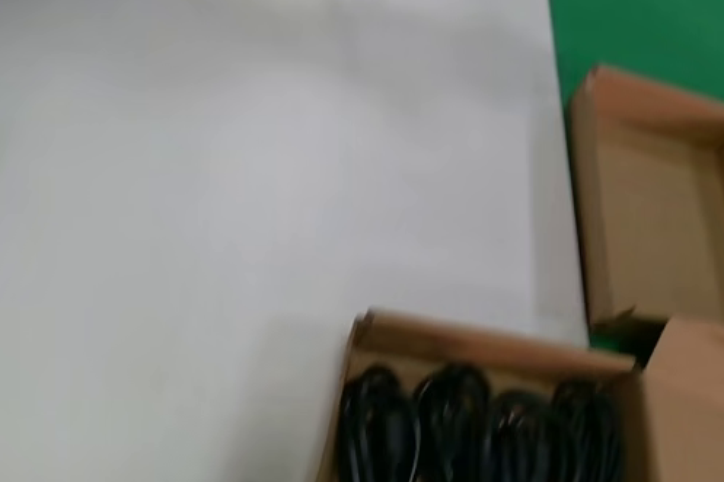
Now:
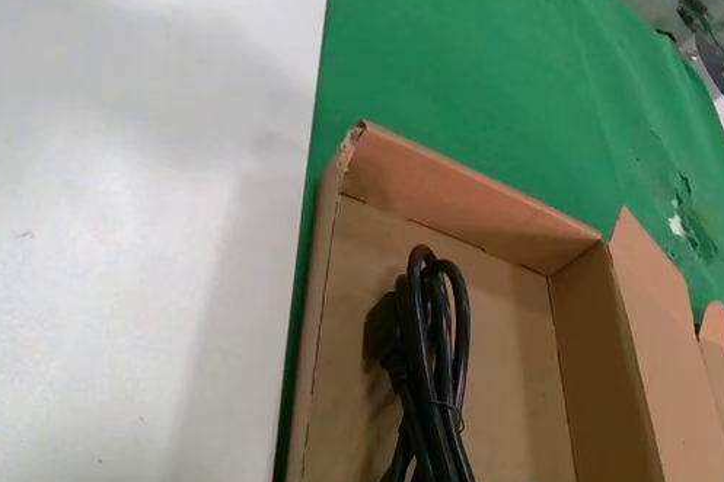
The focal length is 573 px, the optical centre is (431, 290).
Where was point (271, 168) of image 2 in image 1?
[543, 100]
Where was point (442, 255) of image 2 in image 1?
[644, 141]
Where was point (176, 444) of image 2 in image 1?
[536, 233]
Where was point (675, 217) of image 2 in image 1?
out of view
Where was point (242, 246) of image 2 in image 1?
[540, 144]
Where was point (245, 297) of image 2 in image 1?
[548, 169]
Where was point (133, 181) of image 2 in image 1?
[486, 116]
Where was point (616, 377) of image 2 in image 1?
out of view
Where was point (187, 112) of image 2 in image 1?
[498, 77]
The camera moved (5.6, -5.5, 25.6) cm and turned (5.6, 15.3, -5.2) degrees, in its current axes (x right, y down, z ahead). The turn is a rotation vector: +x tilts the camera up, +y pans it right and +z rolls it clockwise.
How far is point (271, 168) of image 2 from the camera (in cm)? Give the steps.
Match in image 1: (543, 100)
Lens distortion: small
With the camera's turn undone = (543, 100) rotated by (-5.6, -15.3, 5.2) degrees = (401, 167)
Shift in x = 401 - 271 = 130 px
Pixels from centre = 401 - 431 = -30 px
Depth = (focal length * move right - pixels from centre * move ahead) / shift = (573 * 5.6 - (-30) * 25.6) / 130 = (3208.8 - (-768)) / 130 = 3976.8 / 130 = 30.6 cm
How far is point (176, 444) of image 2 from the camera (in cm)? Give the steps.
Match in image 1: (536, 233)
Lens distortion: small
With the camera's turn undone = (536, 233) rotated by (-5.6, -15.3, 5.2) degrees = (384, 292)
Shift in x = 384 - 176 = 208 px
Pixels from centre = 384 - 431 = -47 px
Depth = (focal length * move right - pixels from centre * move ahead) / shift = (573 * 5.6 - (-47) * 25.6) / 208 = (3208.8 - (-1203.2)) / 208 = 4412 / 208 = 21.2 cm
